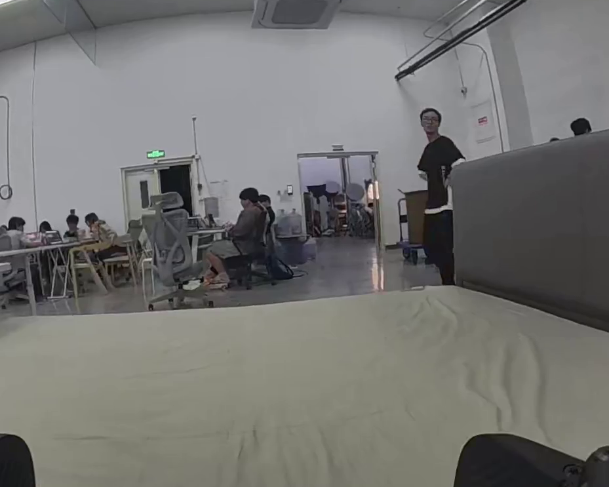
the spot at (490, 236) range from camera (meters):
1.30
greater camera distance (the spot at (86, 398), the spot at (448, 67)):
spot at (448, 67)
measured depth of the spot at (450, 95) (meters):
7.95
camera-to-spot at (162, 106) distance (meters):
6.61
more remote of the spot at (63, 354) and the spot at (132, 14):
spot at (132, 14)
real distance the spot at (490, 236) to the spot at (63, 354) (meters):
1.46
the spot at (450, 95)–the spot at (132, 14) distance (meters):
7.12
